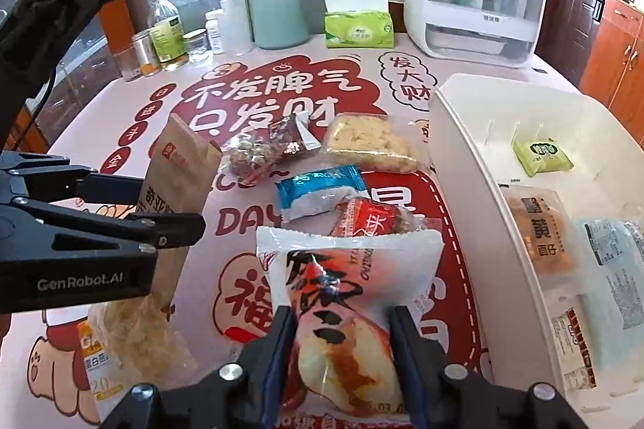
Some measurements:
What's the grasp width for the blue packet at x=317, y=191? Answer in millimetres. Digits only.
38
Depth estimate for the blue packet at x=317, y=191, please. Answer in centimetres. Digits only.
25.6
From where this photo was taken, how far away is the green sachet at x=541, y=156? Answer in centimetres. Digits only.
28.4
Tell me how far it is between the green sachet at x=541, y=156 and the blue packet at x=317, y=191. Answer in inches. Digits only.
10.0
